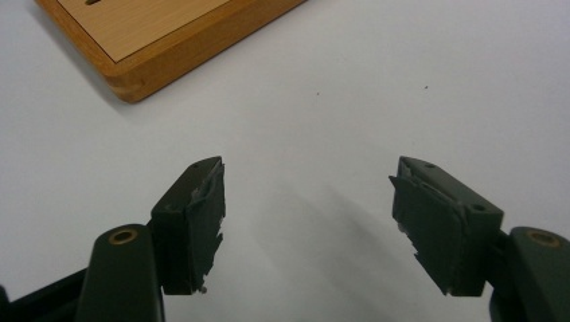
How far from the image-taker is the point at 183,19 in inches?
6.05

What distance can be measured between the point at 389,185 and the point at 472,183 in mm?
40

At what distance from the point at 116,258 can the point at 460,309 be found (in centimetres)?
11.9

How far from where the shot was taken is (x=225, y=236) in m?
0.123

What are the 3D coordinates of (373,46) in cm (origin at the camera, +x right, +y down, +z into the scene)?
(5.4, -7.0, 17.9)

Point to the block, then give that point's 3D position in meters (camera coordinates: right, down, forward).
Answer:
(161, 40), at (-0.061, -0.060, 0.145)

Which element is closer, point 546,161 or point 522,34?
point 546,161

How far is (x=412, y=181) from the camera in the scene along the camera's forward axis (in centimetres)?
8.4

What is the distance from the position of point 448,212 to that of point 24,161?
0.177 metres

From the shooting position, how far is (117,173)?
0.447 ft

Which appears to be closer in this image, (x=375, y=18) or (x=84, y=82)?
(x=84, y=82)

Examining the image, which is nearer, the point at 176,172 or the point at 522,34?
the point at 176,172

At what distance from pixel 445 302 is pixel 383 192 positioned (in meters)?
0.049

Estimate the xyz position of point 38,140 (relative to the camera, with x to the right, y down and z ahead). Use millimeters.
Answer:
(-122, -10, 144)

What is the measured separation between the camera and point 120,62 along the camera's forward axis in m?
0.139

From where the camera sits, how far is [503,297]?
6.2 centimetres

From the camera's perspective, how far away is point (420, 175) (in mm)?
83

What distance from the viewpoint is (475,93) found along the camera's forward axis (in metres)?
0.162
